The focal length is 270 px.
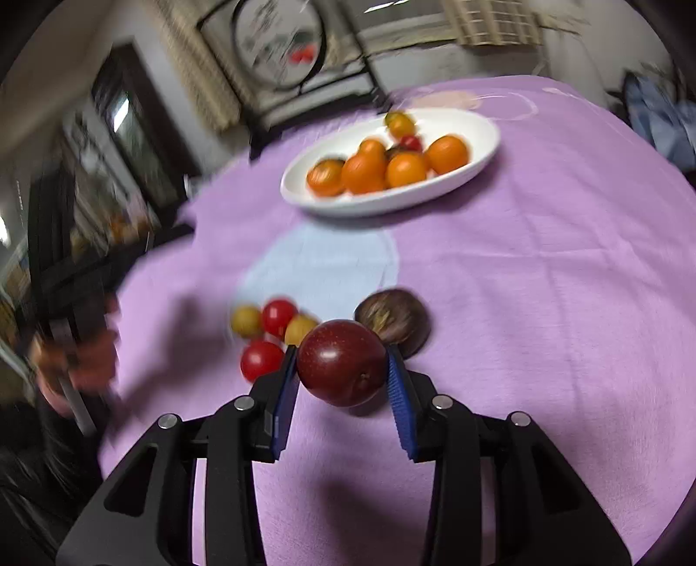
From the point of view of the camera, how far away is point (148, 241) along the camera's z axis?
13.7 cm

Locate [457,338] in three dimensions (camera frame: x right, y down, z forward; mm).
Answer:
(59, 29, 130)

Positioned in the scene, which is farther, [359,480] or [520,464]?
[359,480]

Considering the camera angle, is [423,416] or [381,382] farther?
[381,382]

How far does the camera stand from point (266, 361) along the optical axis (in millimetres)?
144

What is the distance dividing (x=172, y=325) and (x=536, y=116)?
1.783 feet

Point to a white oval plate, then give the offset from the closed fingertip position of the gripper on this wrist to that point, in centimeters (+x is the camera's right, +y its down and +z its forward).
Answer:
(478, 130), offset (15.2, -21.2, 11.1)

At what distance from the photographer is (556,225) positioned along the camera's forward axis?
0.143 meters

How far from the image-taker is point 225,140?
1.303 metres

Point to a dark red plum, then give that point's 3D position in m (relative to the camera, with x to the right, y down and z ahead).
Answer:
(342, 362), at (-0.001, 0.030, 0.100)

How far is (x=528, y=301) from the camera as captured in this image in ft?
0.402

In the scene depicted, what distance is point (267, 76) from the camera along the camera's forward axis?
49.4cm

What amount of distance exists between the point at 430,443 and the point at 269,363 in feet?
0.347

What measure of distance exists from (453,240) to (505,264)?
4.4 cm

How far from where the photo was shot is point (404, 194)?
187mm

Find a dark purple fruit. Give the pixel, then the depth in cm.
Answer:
[398,320], 13.2 cm

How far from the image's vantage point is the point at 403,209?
0.220 metres

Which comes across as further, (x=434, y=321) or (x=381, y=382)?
(x=434, y=321)

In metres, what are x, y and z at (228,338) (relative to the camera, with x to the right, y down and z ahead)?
(-0.095, 0.044, 0.201)
